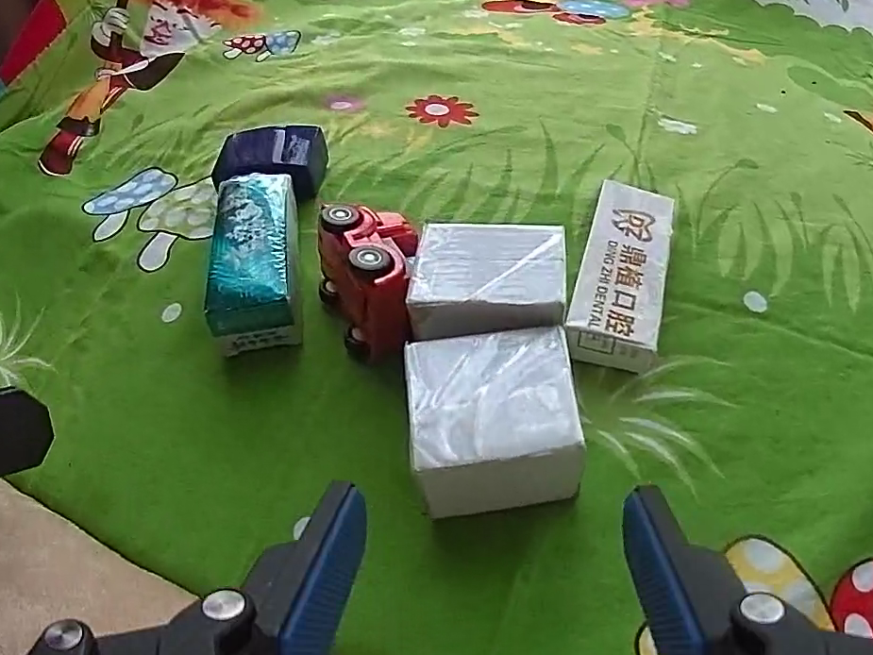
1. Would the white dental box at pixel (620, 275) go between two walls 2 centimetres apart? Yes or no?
no
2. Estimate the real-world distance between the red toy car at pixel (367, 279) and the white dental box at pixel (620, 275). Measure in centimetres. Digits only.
8.5
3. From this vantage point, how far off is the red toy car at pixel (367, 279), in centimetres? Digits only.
17.4
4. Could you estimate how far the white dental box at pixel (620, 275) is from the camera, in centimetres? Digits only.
19.6
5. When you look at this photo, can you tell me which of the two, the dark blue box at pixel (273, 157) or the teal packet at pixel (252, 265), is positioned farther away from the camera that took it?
dark blue box
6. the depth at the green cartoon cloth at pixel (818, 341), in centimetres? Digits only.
19.8
